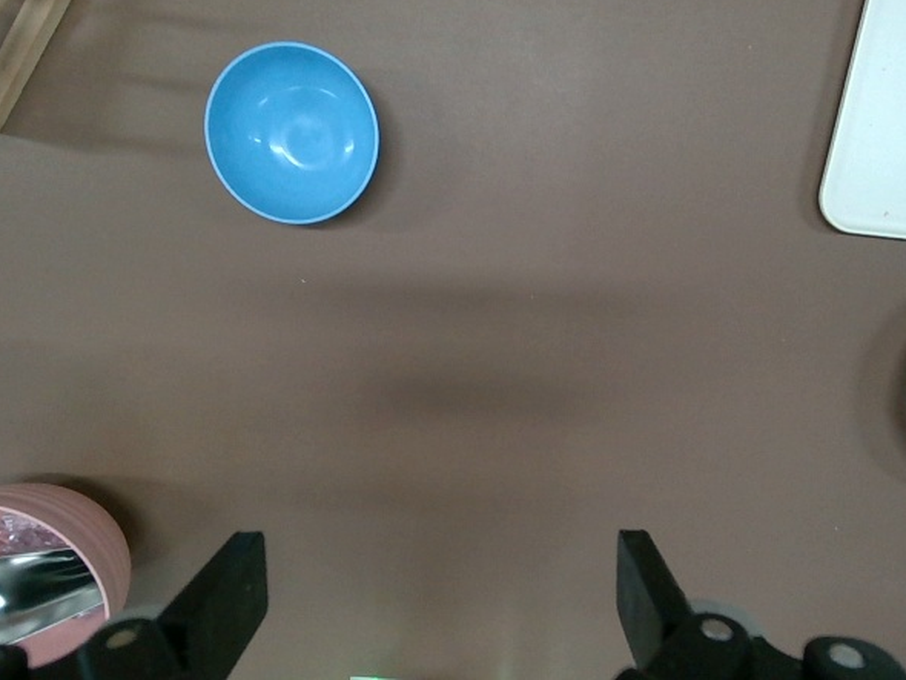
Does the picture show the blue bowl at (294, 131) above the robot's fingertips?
Yes.

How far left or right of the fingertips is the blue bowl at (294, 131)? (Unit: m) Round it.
Left: 0.14 m.

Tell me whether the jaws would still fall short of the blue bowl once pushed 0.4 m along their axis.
No.

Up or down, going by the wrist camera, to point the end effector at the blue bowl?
Up.

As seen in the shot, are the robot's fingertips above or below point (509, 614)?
Above.

